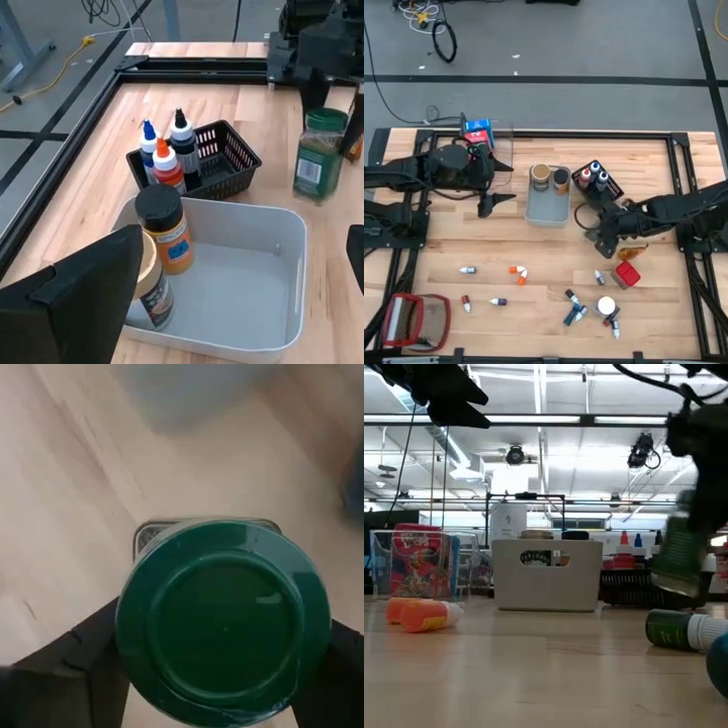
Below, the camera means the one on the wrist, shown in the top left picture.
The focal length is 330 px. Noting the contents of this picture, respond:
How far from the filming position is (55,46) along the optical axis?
291.3 cm

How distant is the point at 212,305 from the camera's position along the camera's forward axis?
1.149 ft

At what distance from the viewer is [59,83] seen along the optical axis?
2.469m

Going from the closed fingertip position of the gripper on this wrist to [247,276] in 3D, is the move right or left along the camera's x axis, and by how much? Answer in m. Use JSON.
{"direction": "right", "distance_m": 0.053}

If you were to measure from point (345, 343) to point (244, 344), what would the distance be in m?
0.100

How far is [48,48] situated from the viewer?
2848 millimetres

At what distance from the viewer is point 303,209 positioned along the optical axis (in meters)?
0.417

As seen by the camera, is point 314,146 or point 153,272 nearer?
point 153,272

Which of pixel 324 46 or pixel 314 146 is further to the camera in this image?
pixel 314 146

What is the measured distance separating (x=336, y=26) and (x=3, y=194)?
1824mm

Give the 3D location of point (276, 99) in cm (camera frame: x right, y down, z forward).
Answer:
(17.5, -15.2, 59.0)

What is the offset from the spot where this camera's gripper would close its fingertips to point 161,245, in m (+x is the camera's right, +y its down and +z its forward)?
(-0.042, 0.044, 0.229)

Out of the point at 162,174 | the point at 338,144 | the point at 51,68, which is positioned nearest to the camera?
the point at 338,144

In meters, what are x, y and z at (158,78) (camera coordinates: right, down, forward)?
(-0.046, -0.211, 0.678)

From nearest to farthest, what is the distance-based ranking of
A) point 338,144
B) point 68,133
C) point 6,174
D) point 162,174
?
1. point 338,144
2. point 162,174
3. point 6,174
4. point 68,133

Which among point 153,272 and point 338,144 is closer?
point 153,272

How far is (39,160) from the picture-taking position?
1.911 m

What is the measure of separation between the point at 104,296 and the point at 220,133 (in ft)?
1.400

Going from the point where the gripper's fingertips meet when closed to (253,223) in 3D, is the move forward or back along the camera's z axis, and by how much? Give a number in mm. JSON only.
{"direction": "forward", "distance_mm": 252}

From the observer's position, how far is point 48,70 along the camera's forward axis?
103.63 inches

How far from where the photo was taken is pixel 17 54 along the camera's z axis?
2.647 metres

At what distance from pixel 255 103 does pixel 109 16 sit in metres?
3.110

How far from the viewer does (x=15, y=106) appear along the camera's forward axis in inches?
91.77

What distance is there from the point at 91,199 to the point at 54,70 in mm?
2457

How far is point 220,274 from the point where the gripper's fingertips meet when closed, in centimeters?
28.1

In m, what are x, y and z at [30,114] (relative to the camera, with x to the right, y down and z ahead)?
(-0.979, -0.437, 2.243)

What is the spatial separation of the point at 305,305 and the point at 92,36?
10.049 feet
